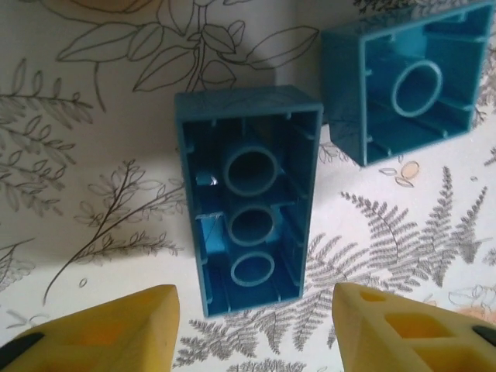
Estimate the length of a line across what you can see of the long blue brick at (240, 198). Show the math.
Actual size ≈ 3.1 cm
Endpoints: (187, 206), (313, 189)
Size in the image = √((313 - 187)² + (206 - 189)²) = 127 px
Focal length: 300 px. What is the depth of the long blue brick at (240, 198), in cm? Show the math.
Depth = focal length · actual size / size in the image = 300 · 3.1 / 127 = 7.3 cm
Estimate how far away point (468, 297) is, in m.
0.173
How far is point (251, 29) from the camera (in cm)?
7.6
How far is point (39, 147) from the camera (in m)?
0.079
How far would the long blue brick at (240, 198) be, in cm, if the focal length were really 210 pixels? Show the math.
Depth = focal length · actual size / size in the image = 210 · 3.1 / 127 = 5.1 cm
